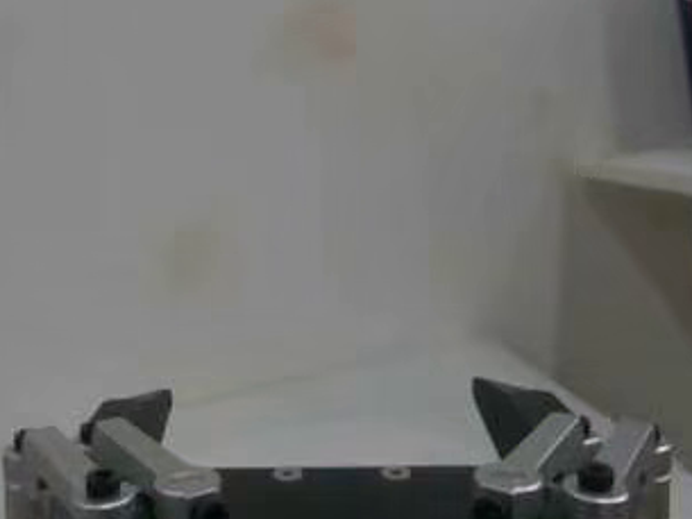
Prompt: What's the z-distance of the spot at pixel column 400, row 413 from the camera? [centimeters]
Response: 64.4

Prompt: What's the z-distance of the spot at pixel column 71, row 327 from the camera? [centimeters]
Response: 67.1

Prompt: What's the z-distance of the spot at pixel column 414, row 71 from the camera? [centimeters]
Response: 72.8

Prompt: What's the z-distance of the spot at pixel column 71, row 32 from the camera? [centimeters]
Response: 62.2

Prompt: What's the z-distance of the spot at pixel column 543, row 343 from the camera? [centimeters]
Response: 83.3

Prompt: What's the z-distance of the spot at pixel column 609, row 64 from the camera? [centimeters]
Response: 79.2

